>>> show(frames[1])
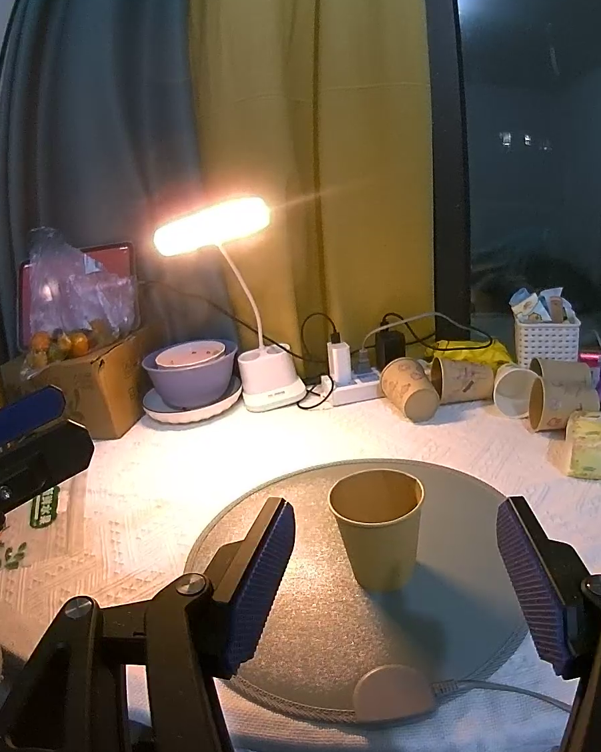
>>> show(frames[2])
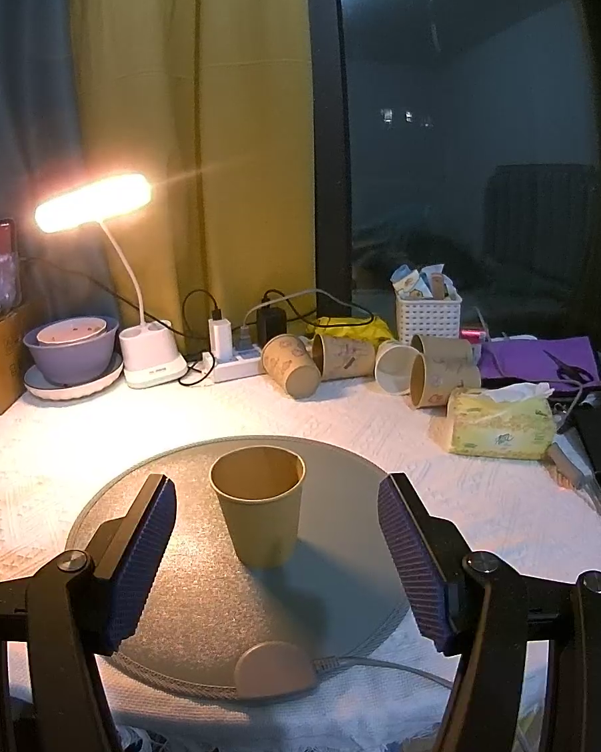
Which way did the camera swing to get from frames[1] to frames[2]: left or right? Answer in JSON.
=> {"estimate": "right"}
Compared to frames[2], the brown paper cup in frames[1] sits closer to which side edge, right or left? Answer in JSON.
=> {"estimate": "right"}
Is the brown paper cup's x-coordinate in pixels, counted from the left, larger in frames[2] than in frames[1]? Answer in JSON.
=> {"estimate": "no"}
